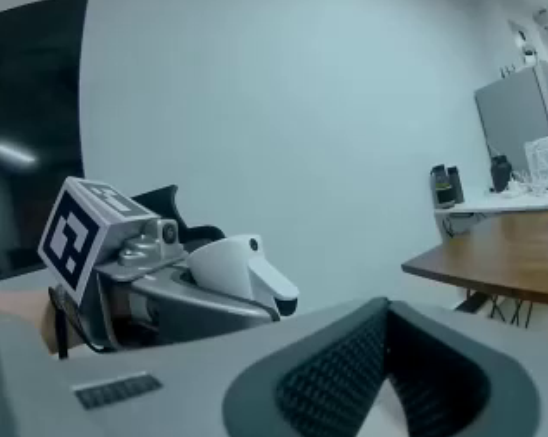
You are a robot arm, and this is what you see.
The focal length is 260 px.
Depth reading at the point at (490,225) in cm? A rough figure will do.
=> 77
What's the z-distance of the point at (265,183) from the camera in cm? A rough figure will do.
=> 110
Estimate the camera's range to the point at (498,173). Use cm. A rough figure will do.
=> 102
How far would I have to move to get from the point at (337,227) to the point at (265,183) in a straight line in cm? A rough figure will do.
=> 37
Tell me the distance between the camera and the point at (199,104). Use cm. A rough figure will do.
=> 105
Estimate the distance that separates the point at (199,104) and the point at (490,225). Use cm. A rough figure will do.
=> 126
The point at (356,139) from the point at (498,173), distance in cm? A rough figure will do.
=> 82
